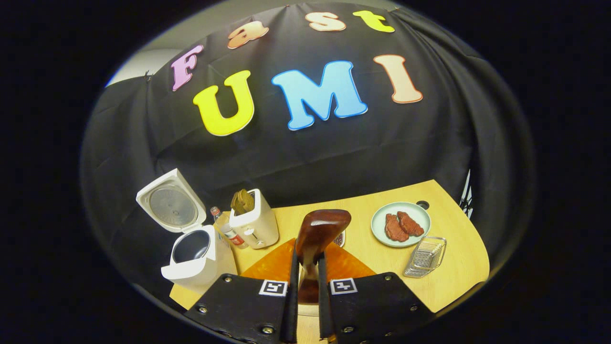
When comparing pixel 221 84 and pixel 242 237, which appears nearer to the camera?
pixel 242 237

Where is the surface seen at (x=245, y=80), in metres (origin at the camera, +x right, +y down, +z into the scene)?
(-0.263, -0.456, 0.503)

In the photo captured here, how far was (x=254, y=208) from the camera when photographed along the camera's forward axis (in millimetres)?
462

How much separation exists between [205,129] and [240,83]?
0.301 m

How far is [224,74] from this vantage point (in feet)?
1.581

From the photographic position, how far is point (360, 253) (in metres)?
0.374

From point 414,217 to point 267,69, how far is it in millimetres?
853

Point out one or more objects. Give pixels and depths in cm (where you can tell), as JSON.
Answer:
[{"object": "dark wooden spoon", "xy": [321, 229], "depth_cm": 8.0}, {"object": "pale green plate", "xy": [379, 220], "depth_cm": 45.6}, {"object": "small bottle", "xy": [225, 228], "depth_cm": 44.2}, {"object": "cooker", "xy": [195, 258]}, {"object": "white toaster", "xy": [255, 225], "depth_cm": 42.6}, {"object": "metal chopstick holder", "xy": [425, 257]}]

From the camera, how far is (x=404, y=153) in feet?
1.995

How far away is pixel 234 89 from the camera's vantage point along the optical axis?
517 millimetres

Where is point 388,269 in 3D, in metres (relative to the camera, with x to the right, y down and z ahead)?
(0.215, 0.282, 0.288)

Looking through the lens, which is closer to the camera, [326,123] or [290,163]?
[326,123]

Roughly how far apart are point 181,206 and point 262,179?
0.402m

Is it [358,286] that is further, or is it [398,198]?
[398,198]

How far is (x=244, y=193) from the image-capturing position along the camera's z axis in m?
0.503

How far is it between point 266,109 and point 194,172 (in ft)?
1.858

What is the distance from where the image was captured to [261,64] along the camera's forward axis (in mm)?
473

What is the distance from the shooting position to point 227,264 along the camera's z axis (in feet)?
1.104
